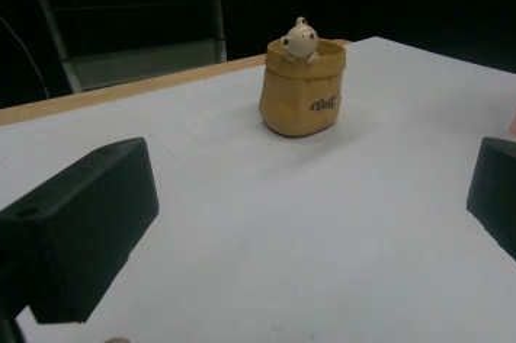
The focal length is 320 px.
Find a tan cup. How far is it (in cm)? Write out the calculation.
Position in the image: (301, 85)
Edges: (263, 82), (338, 92)
Span in the image = √((338 − 263)² + (92 − 82)²) = 76 px
Real span ≈ 7.3 cm
Depth = focal length × real span ÷ span in the image = 320 × 7.3 ÷ 76 = 30.7 cm
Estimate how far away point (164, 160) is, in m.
0.271
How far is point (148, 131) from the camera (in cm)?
31.1
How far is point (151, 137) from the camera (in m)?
0.301
